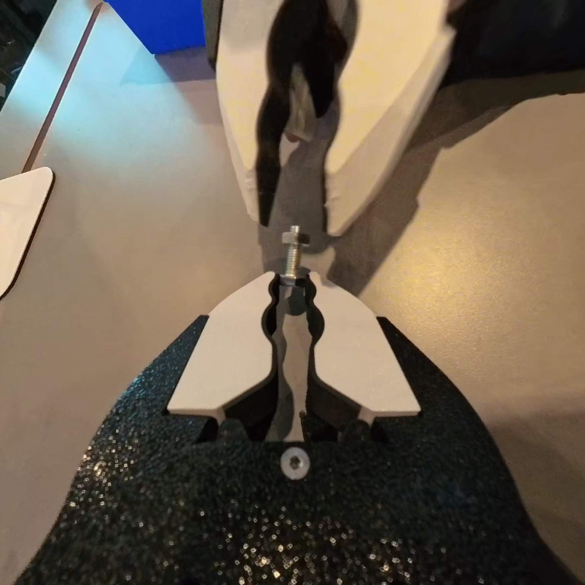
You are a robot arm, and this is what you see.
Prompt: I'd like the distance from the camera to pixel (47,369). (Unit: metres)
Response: 0.201

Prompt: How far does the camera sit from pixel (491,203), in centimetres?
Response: 13.1

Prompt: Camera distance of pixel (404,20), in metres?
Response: 0.063

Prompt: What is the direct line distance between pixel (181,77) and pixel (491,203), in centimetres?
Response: 32.0

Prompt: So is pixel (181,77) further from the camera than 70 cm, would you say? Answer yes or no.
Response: no

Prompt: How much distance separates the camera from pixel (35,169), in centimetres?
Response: 30.2

